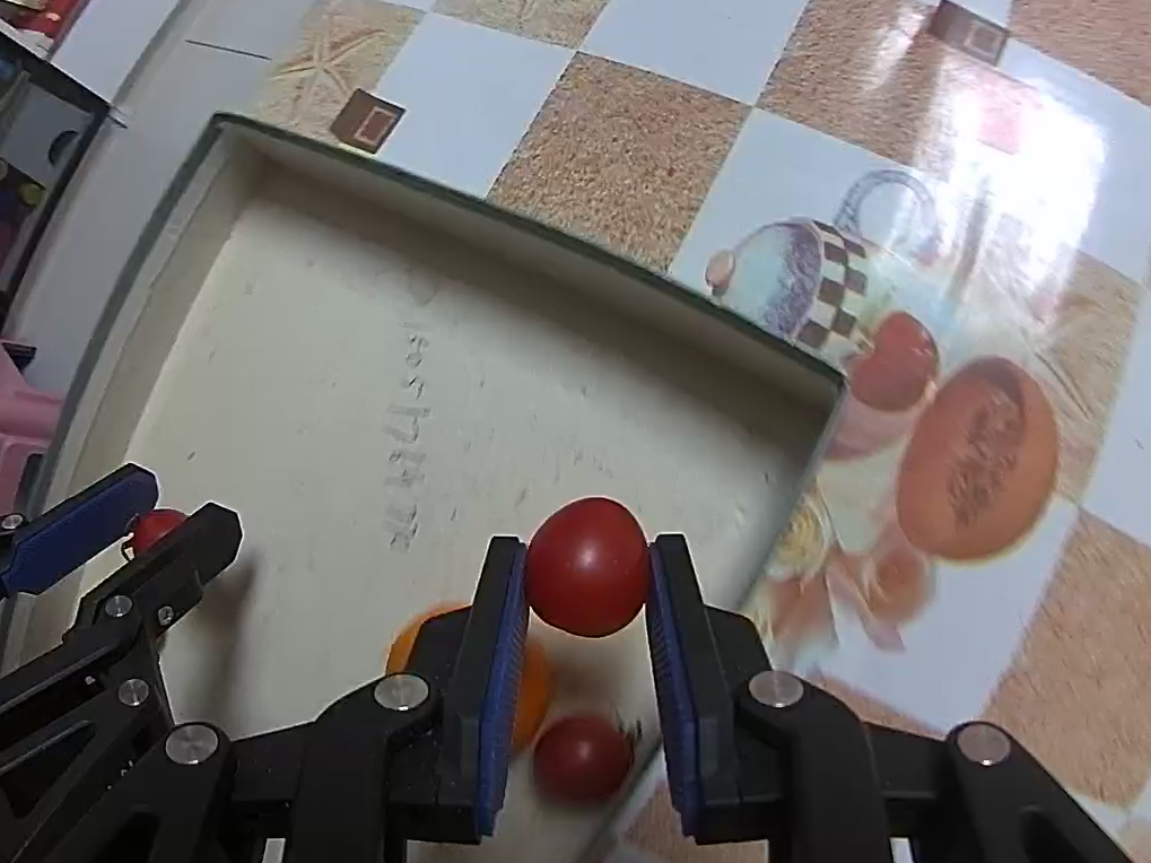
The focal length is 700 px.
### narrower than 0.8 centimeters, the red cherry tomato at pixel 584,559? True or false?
False.

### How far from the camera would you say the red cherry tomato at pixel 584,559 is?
About 10.7 centimeters.

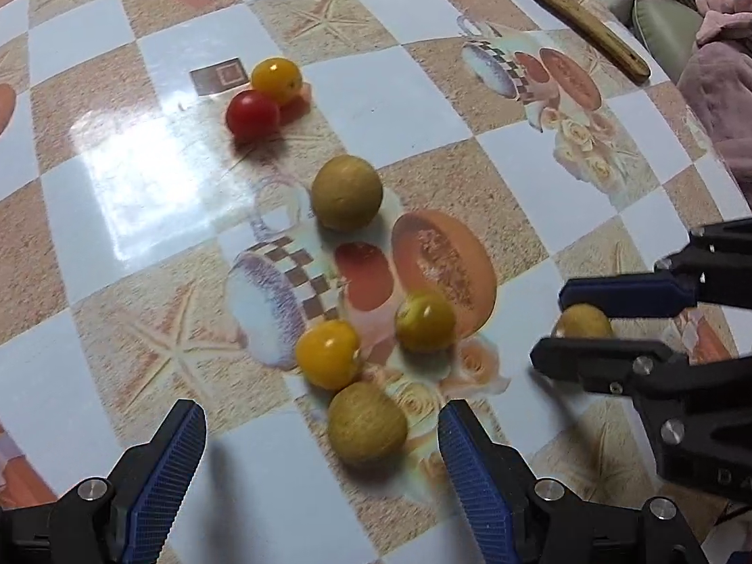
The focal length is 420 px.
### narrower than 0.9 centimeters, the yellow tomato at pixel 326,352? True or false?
False.

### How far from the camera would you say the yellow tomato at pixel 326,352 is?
About 12.7 centimeters.

